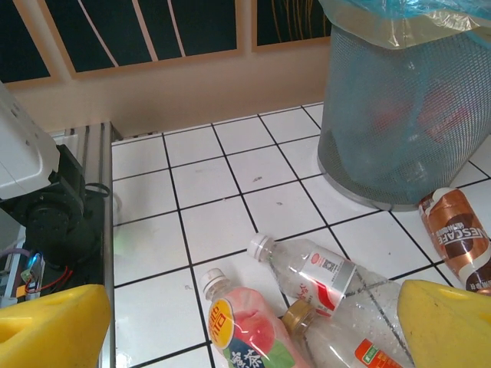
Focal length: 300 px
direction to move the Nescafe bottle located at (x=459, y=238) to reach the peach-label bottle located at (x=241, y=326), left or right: left
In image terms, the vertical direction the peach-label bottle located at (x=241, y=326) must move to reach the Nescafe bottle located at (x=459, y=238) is up.
